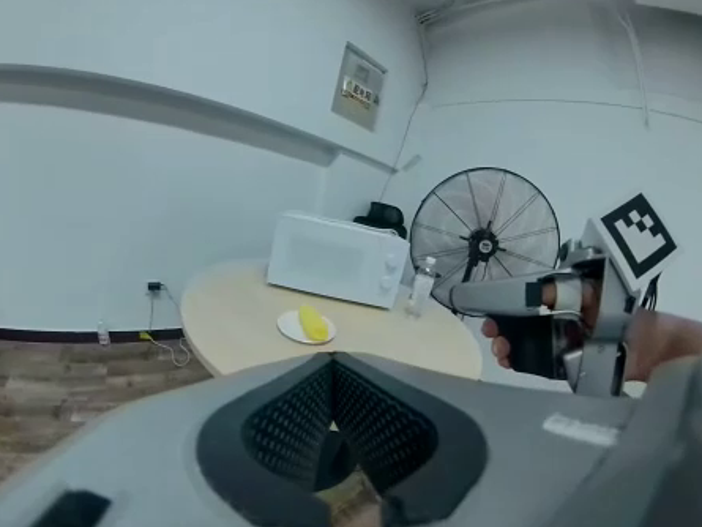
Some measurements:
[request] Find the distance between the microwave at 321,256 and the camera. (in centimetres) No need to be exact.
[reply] Approximately 79 cm.
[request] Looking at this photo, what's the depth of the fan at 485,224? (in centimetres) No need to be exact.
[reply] 110 cm or so.
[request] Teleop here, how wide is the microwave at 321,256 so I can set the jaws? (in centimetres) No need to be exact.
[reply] About 26 cm.
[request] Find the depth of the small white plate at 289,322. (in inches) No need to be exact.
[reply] Roughly 24 in.
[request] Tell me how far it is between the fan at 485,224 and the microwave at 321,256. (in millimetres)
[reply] 916 mm or so.
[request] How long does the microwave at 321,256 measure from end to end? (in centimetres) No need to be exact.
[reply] around 45 cm
